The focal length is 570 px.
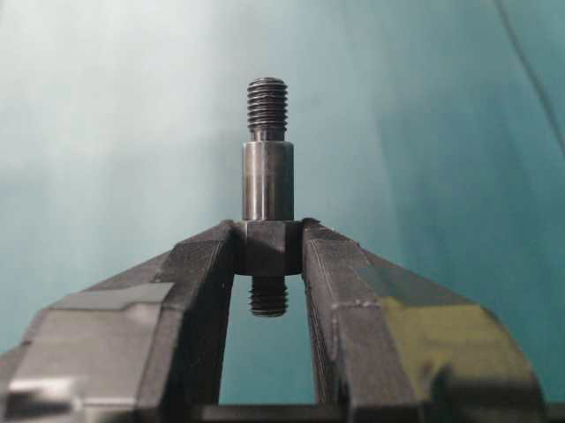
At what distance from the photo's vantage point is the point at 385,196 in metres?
0.285

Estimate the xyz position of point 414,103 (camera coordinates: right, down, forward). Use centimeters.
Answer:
(7.1, -6.1, 30.2)

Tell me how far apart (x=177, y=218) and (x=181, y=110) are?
0.214 ft

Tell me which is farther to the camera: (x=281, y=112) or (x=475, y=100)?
(x=475, y=100)

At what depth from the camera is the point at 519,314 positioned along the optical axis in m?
0.256

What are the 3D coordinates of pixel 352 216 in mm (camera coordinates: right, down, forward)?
(37, -2, 285)

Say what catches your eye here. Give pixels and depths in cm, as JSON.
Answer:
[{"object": "shaft", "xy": [267, 176], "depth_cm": 15.7}]

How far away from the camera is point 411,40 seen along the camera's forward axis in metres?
0.318

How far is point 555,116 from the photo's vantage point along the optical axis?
11.38 inches

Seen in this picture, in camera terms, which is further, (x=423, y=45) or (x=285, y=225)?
(x=423, y=45)

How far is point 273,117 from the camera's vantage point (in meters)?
0.160

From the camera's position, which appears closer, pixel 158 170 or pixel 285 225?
pixel 285 225

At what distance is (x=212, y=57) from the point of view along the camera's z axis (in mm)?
332

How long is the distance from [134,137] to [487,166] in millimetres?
185

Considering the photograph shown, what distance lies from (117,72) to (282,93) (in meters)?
0.202

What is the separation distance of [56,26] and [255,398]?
0.255 meters

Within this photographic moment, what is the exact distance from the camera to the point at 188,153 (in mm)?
305

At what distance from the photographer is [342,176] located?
29.1 centimetres
